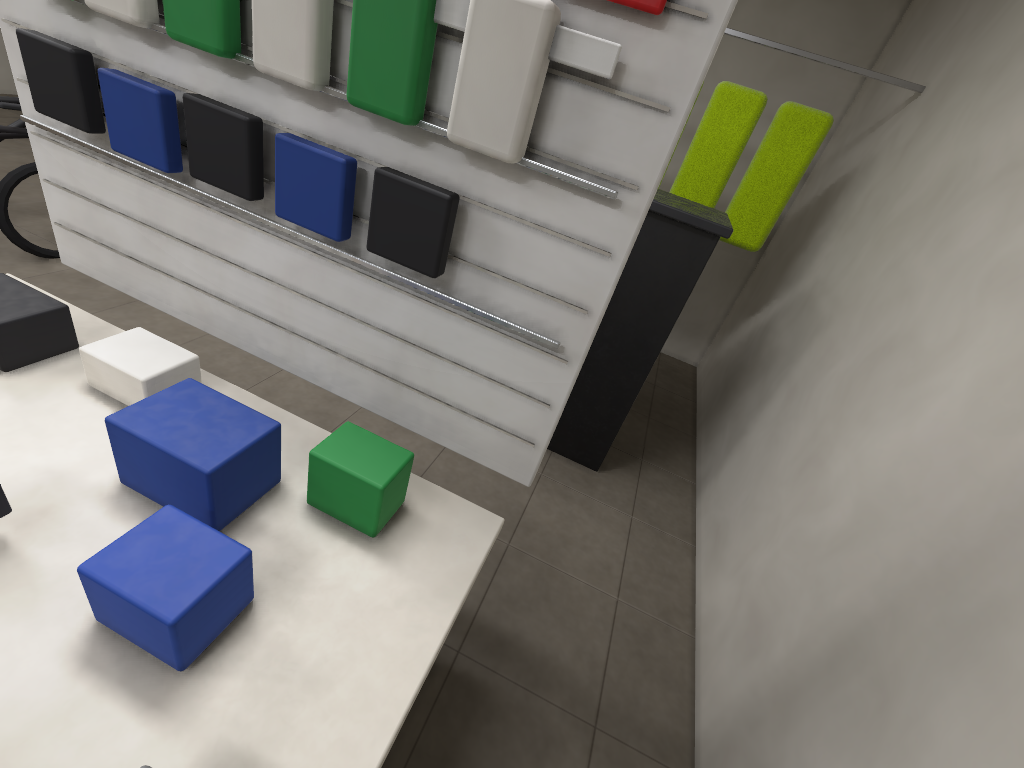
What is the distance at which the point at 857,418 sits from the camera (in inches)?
68.58

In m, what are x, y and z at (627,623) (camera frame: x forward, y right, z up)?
(2.212, 0.549, -1.139)

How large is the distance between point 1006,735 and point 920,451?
2.417 feet

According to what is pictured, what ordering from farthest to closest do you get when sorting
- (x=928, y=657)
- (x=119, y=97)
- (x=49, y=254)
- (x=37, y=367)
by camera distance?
(x=49, y=254) > (x=37, y=367) > (x=119, y=97) > (x=928, y=657)

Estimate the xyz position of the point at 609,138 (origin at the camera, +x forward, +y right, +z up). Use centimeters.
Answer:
(103.9, 21.8, 54.9)

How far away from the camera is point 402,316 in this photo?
144.1cm

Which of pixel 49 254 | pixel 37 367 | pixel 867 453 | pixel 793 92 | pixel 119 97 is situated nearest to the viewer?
pixel 119 97

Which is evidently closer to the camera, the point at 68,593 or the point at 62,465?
the point at 68,593

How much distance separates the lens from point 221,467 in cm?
104.3

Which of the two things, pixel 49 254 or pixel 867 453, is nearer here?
pixel 867 453

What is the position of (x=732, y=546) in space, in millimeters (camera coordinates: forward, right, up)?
(2288, 1085, -800)

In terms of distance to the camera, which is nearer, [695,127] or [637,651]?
[637,651]

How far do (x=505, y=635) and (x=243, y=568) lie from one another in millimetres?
1381

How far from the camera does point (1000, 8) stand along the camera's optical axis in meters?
2.026

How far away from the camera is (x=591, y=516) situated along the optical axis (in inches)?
107.04

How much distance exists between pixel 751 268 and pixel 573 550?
10.828ft

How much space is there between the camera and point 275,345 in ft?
5.530

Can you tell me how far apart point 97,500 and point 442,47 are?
135.0 cm

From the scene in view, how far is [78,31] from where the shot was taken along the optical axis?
1.378 m

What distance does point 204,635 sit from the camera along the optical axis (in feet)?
2.969

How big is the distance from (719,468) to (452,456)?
5.503 feet

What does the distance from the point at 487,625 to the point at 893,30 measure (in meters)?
4.775

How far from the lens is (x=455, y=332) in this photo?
1.402 metres
